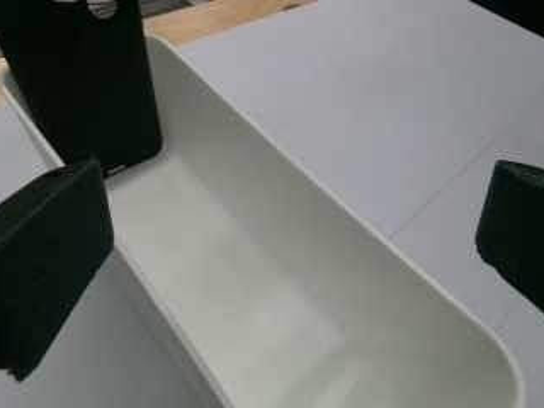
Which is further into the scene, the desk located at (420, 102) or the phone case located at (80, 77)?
The desk, I'd say.
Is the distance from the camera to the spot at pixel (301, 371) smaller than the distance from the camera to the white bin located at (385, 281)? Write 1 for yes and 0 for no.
0
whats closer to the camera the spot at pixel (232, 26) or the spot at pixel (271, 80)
Closer: the spot at pixel (271, 80)
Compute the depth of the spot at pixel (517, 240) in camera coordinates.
I'd say 78 mm.
